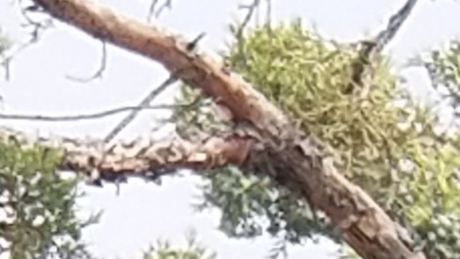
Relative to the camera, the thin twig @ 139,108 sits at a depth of 8 ft.
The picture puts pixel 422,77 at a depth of 9 ft.
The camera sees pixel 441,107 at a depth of 9 ft.
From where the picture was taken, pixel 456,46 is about 9 ft away.
